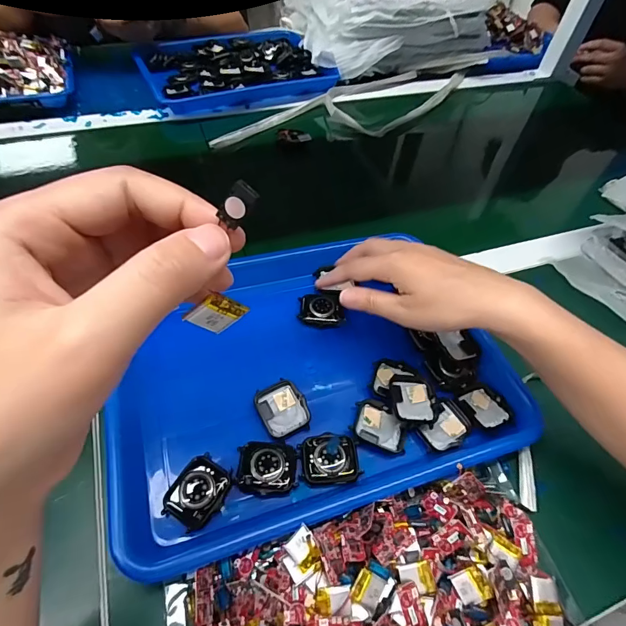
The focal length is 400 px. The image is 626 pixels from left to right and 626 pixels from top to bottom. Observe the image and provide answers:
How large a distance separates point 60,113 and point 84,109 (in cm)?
3.6

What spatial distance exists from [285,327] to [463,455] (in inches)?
7.26

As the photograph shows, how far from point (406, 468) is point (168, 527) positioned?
17.7 centimetres

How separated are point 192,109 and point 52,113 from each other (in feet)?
0.71

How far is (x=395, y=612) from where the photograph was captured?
24.8 cm

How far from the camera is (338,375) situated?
35.1 centimetres

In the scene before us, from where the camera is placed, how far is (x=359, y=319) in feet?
1.24

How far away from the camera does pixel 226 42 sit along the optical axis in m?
0.76

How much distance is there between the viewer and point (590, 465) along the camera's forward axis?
1.092ft

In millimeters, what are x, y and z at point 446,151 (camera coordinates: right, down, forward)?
(533, -648, 1586)

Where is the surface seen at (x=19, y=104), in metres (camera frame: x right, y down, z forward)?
(-0.445, -0.316, 0.601)

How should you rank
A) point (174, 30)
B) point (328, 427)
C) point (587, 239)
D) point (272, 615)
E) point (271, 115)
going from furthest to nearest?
point (174, 30), point (271, 115), point (587, 239), point (328, 427), point (272, 615)

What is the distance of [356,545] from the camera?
0.26 meters

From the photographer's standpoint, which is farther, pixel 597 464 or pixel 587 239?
pixel 587 239

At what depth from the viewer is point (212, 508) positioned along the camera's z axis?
278mm

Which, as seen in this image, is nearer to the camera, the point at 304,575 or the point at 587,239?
the point at 304,575

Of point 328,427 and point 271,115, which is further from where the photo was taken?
point 271,115

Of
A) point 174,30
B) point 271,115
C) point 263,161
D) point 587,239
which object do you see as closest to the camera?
point 587,239

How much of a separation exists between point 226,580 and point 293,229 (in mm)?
926

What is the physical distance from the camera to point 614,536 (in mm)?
304

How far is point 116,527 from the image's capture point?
25.5 centimetres

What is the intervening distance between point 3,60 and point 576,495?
93.3cm

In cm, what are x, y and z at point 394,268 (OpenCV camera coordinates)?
(6.2, -3.4, 30.0)
